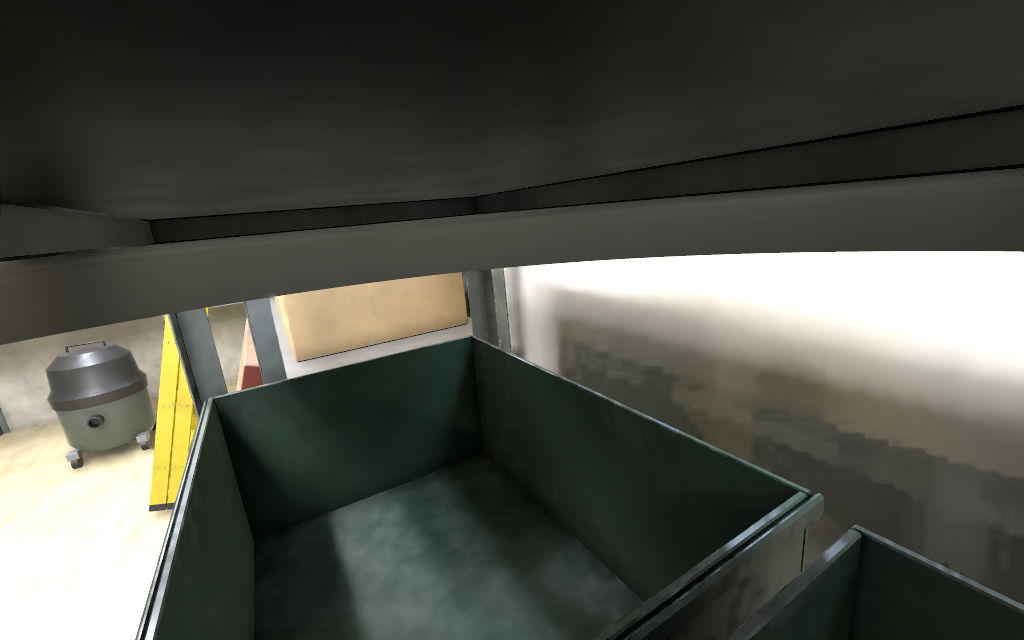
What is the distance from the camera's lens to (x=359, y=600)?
0.529m

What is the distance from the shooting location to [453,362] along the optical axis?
76.2 centimetres

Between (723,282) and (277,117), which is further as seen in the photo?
(723,282)

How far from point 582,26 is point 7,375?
4478mm

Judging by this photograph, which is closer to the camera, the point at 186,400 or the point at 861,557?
the point at 861,557

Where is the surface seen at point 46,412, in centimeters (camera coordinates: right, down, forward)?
(-329.1, 65.4, 305.6)

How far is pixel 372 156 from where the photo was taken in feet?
0.654

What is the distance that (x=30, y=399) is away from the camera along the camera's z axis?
9.852 feet

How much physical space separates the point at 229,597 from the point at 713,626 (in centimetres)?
43.8

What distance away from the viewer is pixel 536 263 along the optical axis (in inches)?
0.80

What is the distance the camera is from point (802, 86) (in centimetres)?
13.6

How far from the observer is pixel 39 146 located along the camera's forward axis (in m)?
0.124

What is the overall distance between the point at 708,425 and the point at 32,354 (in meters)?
4.281

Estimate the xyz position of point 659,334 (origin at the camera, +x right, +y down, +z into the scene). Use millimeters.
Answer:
(226, 22, 662)

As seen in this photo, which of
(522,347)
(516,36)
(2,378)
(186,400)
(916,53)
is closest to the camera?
(516,36)

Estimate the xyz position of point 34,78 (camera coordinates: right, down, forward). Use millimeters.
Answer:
(-83, -42, 75)

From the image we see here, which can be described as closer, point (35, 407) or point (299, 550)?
point (299, 550)

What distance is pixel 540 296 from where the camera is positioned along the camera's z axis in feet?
3.049

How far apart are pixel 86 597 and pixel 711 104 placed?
7.563 ft

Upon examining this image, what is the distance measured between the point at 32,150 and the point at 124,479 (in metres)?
2.951

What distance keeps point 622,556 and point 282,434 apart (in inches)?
19.67

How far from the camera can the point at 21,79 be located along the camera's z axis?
0.075m

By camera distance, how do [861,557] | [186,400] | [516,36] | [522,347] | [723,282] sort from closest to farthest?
[516,36] → [861,557] → [723,282] → [522,347] → [186,400]
